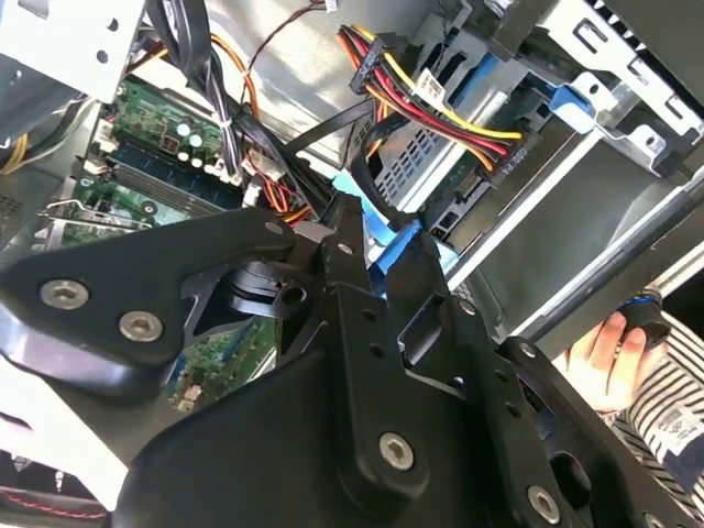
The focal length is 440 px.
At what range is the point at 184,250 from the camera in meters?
0.09

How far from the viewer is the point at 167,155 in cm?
28.8

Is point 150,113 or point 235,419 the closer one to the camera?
point 235,419

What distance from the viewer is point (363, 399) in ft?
0.23

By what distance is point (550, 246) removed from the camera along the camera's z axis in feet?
0.79

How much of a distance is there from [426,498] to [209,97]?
0.21 meters

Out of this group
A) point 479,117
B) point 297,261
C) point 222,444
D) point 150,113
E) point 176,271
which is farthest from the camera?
point 150,113

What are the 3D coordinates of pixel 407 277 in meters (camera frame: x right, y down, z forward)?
(0.018, 0.005, 0.136)

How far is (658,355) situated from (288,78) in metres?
0.44

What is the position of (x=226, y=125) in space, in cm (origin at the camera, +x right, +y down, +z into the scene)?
(-6.4, -7.1, 22.7)

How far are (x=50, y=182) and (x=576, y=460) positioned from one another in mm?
343

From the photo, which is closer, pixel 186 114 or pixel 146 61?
pixel 146 61

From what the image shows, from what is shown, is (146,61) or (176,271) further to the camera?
(146,61)

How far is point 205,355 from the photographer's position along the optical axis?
415 mm

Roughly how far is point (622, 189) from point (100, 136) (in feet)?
0.97

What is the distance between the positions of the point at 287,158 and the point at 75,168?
0.531 ft

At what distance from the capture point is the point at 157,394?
0.222 feet

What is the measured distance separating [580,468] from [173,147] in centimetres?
28.0

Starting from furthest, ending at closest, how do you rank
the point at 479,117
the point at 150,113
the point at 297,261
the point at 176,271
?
the point at 150,113 > the point at 479,117 > the point at 297,261 > the point at 176,271

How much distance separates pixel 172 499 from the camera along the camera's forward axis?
51mm

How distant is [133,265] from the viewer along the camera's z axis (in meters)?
0.08

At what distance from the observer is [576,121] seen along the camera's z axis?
6.05 inches

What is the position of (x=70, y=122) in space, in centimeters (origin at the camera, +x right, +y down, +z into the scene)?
(-17.5, -8.8, 27.2)
